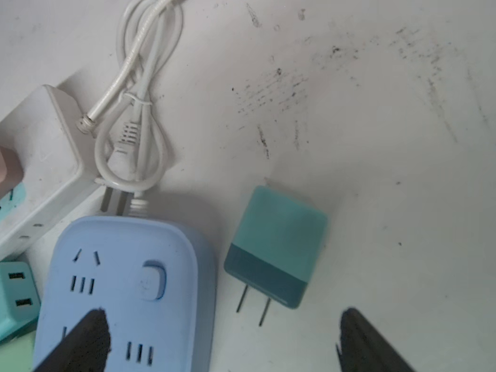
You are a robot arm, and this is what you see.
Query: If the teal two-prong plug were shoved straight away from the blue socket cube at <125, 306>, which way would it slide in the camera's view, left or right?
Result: right
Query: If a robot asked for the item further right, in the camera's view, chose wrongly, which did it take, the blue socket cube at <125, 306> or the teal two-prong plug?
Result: the blue socket cube
